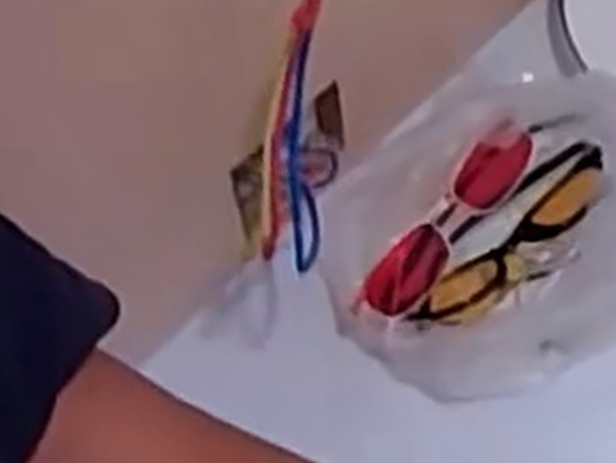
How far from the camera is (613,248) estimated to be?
2.379 ft

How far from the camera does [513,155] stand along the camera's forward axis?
72.8 cm

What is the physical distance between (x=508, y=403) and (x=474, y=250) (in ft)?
0.27

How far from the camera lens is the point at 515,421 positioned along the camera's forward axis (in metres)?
0.73

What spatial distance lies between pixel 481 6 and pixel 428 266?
0.19 meters

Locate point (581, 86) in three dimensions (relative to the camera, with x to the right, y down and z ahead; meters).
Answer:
(0.136, -0.072, 0.694)

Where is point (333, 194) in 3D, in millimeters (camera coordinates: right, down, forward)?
(14, -19, 755)

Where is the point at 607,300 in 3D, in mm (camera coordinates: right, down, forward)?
(156, 36, 731)

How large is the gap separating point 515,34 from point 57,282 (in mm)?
418

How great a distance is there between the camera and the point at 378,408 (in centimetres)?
73.3

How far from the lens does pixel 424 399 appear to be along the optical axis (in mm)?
734

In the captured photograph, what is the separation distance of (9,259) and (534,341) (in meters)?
0.34

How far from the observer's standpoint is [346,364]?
0.74m

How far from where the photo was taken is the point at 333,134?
2.339 ft

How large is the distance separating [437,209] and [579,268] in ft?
0.26

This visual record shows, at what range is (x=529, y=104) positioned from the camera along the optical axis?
70.5cm

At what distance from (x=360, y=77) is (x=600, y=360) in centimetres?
19.5

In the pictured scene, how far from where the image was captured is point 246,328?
746mm
